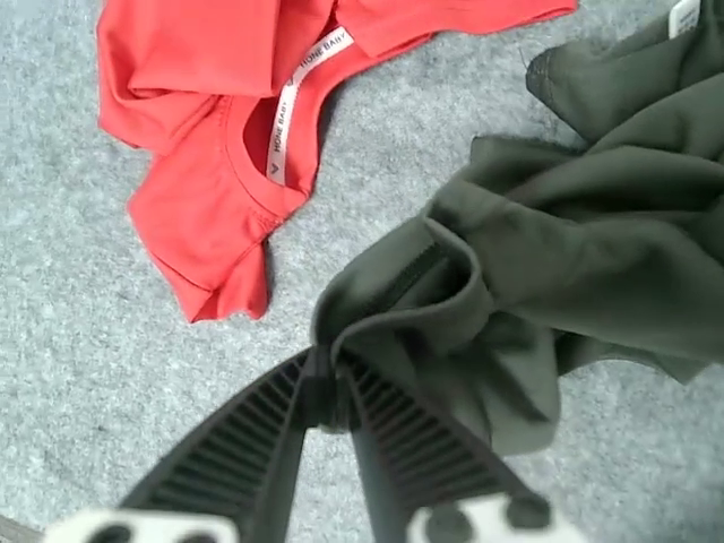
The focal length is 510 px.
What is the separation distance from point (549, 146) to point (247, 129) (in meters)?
0.141

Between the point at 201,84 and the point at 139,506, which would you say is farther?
the point at 201,84

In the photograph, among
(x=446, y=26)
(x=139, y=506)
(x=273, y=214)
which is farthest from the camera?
(x=273, y=214)

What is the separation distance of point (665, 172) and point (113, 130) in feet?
0.822

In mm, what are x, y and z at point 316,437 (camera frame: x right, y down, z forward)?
(-23, 87, 269)

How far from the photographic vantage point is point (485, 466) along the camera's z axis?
8.7 centimetres

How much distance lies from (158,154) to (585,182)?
20.0 centimetres

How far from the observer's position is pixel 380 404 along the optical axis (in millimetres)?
107

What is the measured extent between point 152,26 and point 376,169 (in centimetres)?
12.5

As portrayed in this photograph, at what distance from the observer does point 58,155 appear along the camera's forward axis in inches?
12.27

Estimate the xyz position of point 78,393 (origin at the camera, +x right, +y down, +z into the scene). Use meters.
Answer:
(-0.171, 0.073, 0.312)

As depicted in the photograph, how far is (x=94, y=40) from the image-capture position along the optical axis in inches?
11.91

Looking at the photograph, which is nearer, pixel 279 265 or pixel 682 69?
pixel 682 69

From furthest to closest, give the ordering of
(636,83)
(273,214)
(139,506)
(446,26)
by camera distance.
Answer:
(273,214), (446,26), (636,83), (139,506)

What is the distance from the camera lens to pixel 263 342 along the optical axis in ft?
0.909

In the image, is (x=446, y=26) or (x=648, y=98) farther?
(x=446, y=26)

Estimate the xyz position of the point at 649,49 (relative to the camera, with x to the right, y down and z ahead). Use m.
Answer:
(0.115, -0.089, 0.203)

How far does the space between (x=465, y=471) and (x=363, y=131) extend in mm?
201

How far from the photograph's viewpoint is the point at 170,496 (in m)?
0.082

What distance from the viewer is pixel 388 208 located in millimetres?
256

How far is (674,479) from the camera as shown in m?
0.223

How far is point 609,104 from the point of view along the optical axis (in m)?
0.203

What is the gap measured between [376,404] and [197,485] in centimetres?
3.9
